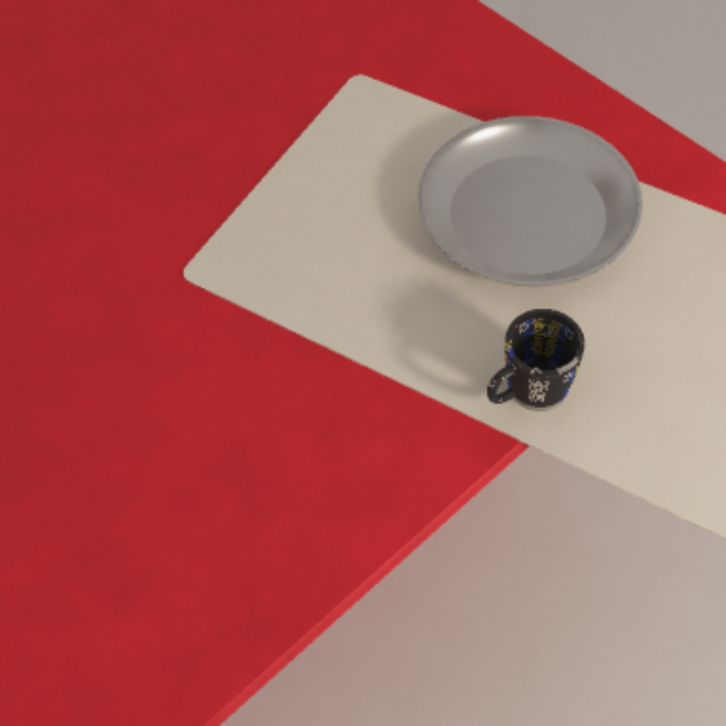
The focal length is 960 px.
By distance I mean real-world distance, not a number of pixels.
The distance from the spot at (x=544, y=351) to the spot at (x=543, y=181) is 24.7 cm.
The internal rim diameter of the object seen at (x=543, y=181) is 23.9 cm.
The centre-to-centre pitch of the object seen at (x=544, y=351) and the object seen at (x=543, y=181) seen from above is 22.6 cm.
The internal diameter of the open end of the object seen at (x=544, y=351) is 6.5 cm.
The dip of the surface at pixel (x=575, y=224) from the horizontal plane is 0°.
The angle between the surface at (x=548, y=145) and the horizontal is 34°.
